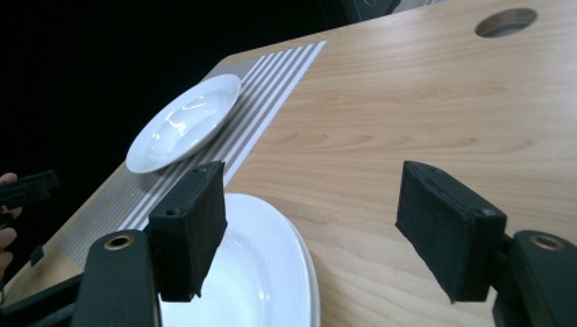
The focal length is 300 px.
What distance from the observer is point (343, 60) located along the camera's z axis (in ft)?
1.325

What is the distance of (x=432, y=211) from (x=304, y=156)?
22.7 cm

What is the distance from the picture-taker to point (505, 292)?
6.5cm

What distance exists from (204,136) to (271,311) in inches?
10.81

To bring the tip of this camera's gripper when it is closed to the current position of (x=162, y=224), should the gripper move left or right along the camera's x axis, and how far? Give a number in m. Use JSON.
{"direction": "left", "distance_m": 0.038}

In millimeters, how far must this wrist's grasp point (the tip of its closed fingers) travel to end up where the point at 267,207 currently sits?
94

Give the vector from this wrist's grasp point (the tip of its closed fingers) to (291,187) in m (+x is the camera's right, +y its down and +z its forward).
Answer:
(-0.005, 0.017, 0.172)

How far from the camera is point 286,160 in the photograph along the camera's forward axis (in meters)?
0.316

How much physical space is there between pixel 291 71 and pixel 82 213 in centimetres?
41.7

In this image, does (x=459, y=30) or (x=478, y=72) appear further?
(x=459, y=30)

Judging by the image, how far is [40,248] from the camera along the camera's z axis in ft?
1.494

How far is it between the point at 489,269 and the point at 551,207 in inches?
5.58

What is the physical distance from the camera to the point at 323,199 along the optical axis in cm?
25.5

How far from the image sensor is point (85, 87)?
1.061 meters

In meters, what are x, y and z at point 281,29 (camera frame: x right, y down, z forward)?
(-0.034, -0.661, 1.457)

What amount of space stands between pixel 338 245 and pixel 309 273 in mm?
59

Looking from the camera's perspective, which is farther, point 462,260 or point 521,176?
point 521,176

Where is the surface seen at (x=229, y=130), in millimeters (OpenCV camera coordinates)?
(-85, -48, 427)

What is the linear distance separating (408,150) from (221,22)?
4.228ft

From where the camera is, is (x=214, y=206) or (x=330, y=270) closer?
(x=214, y=206)

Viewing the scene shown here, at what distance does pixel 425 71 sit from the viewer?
302 millimetres

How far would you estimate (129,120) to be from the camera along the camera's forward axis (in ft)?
3.840

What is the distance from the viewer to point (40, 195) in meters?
0.356

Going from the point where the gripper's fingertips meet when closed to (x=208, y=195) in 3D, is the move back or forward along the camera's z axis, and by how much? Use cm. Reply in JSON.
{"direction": "back", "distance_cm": 2.8}

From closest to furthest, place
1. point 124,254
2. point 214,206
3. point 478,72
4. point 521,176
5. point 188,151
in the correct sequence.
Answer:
point 124,254, point 214,206, point 521,176, point 478,72, point 188,151

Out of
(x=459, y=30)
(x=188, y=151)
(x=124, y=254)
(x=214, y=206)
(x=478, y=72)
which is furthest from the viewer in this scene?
(x=188, y=151)

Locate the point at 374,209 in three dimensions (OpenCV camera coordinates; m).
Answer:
(0.066, 0.035, 0.223)
